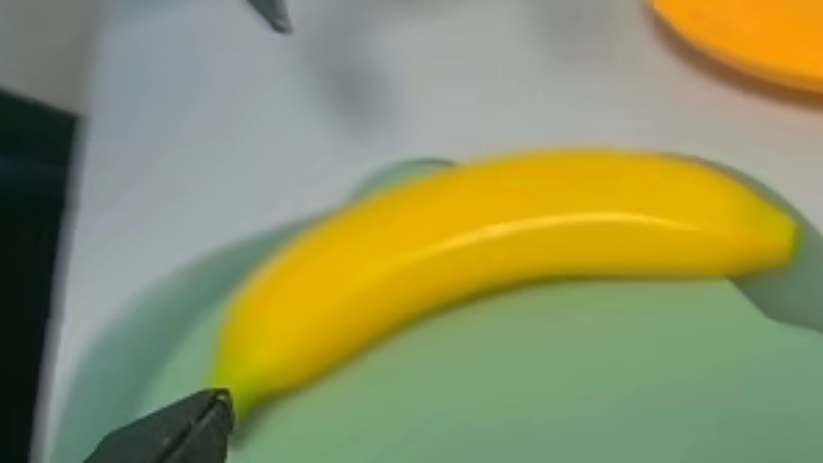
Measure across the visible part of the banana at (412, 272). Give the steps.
Actual span ≈ 14.1 cm
Edge pixels: (226, 323), (740, 183)
Span in pixels = √((740 − 226)² + (323 − 183)²) = 533 px
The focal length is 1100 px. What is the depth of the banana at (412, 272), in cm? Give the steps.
Distance from the camera = focal length × actual span ÷ span in pixels = 1100 × 14.1 ÷ 533 = 29.1 cm
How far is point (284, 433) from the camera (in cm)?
29.1
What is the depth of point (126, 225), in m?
0.383
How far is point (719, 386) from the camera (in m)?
0.271
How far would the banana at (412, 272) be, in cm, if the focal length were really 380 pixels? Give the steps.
Distance from the camera = focal length × actual span ÷ span in pixels = 380 × 14.1 ÷ 533 = 10.1 cm
